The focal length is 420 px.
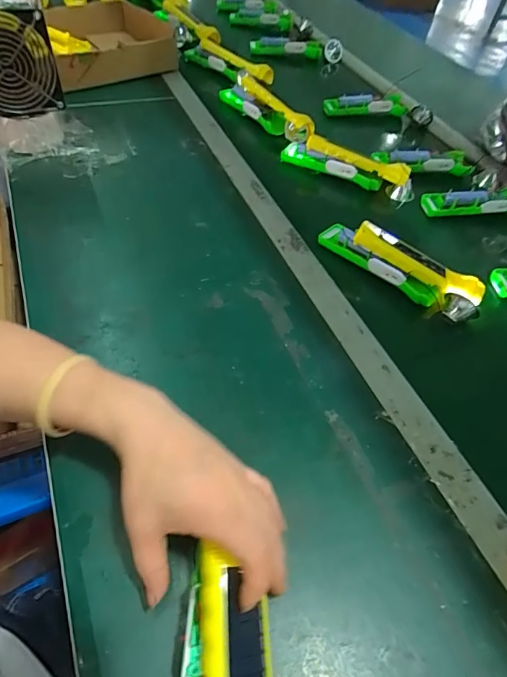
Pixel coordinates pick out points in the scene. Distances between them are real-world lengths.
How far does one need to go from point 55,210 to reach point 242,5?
3.044 ft

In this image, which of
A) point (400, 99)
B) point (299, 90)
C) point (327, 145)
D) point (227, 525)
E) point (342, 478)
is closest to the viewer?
point (227, 525)

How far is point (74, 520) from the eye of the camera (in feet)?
1.05

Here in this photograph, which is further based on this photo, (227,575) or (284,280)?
(284,280)

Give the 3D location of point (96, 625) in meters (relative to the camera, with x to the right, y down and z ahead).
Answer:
(-0.106, 0.193, 0.283)

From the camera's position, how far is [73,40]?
2.422 ft

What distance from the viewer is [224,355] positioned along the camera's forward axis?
428 mm

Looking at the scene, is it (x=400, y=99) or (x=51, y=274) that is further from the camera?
(x=400, y=99)

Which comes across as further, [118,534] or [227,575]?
[118,534]

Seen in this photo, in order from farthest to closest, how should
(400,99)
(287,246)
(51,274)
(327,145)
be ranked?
1. (400,99)
2. (327,145)
3. (287,246)
4. (51,274)

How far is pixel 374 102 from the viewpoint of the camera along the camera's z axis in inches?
31.50

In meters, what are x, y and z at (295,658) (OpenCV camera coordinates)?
(0.028, 0.214, 0.282)

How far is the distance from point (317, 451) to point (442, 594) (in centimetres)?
13.7

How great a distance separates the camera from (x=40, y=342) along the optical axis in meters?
0.32

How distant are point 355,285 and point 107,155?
41.8 centimetres

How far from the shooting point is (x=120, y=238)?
1.734ft

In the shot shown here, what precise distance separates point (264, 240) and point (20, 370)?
1.107 ft

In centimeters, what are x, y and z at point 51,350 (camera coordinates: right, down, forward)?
(-15.0, 0.9, 31.2)

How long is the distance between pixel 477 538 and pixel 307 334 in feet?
0.78

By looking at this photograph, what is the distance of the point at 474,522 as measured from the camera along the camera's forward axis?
34.8cm

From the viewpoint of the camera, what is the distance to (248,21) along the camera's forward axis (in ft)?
3.58

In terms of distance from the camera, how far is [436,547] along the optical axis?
13.16 inches

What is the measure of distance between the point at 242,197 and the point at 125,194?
0.16m
